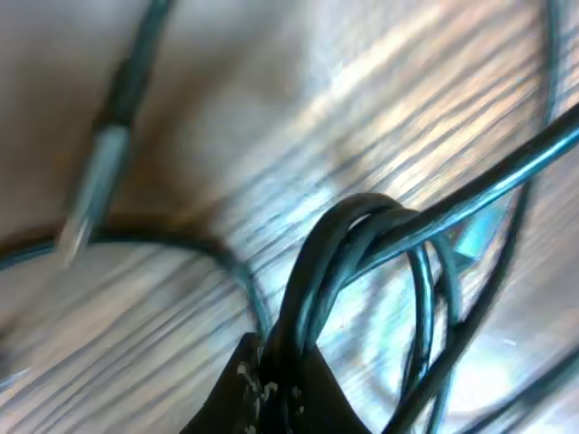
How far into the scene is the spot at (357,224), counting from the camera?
9.7cm

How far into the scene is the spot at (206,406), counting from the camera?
6.1cm

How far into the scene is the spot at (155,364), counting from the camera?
13.2cm

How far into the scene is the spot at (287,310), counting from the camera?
9.0cm

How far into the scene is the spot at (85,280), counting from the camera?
11.4cm

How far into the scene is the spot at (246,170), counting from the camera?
11.4cm

